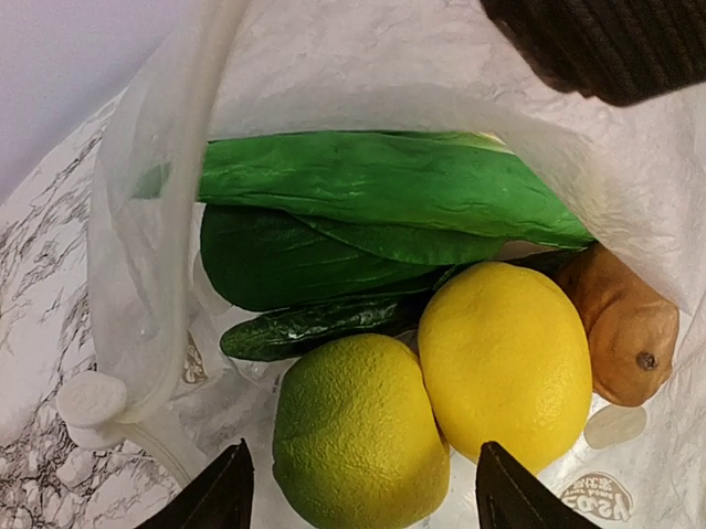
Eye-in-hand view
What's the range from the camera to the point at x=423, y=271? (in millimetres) About 127 mm.
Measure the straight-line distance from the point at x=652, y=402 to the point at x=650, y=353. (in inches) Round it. About 4 in.
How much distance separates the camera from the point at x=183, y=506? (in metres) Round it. About 0.06 m.
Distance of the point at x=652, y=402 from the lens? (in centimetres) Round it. About 17 cm.
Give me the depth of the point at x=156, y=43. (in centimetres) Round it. About 38 cm.
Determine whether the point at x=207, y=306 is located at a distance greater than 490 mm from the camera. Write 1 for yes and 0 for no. 0
